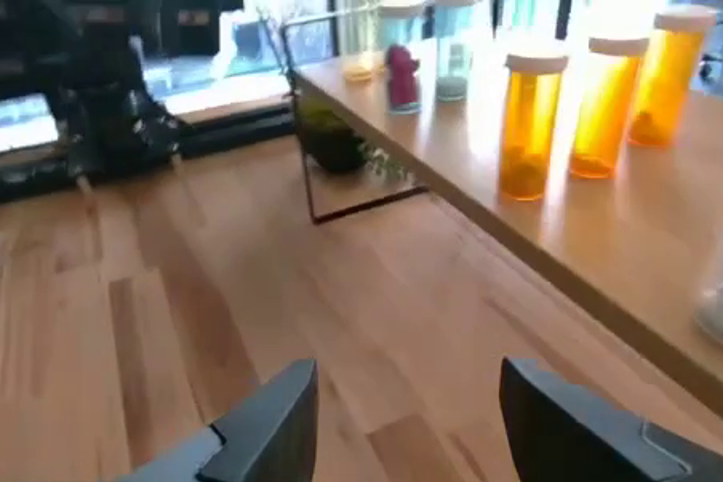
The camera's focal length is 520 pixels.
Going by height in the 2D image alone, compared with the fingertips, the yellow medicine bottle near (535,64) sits higher.
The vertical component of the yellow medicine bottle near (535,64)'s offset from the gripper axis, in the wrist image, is 6.6 cm up.
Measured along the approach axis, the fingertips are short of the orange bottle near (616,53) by 13.2 cm.
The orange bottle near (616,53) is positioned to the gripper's right.
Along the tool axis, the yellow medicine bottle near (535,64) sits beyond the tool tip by 11.6 cm.
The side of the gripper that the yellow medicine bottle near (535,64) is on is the right.
